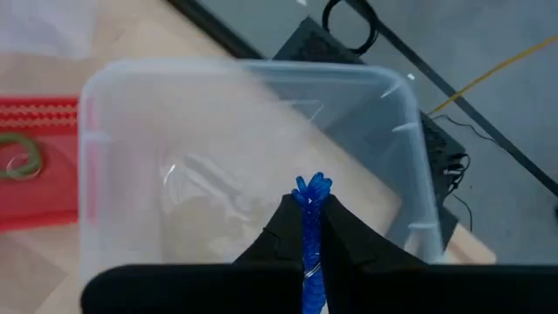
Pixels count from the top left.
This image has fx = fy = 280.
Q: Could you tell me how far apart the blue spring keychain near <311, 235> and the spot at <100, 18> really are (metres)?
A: 0.380 m
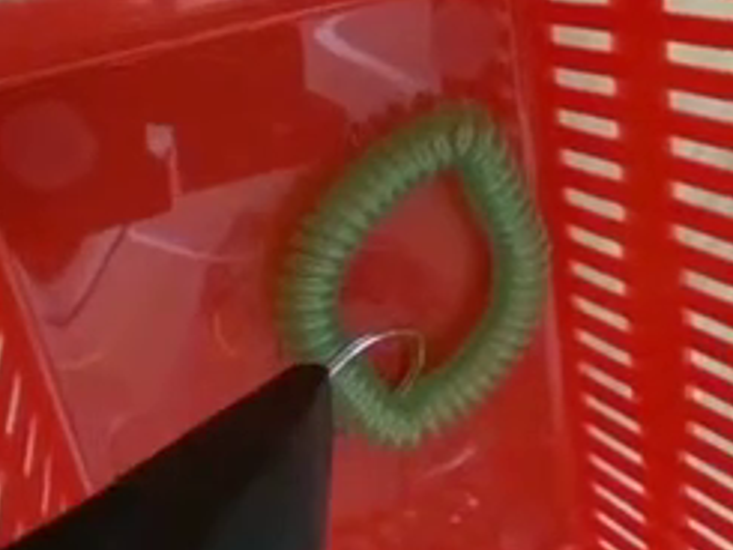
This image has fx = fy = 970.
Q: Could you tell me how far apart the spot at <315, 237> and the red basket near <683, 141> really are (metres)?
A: 0.058 m
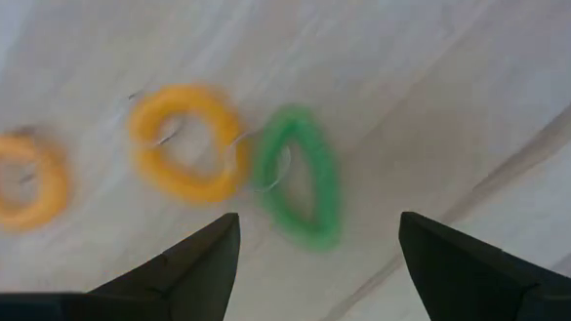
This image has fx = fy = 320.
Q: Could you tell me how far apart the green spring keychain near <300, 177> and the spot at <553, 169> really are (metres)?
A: 0.098 m
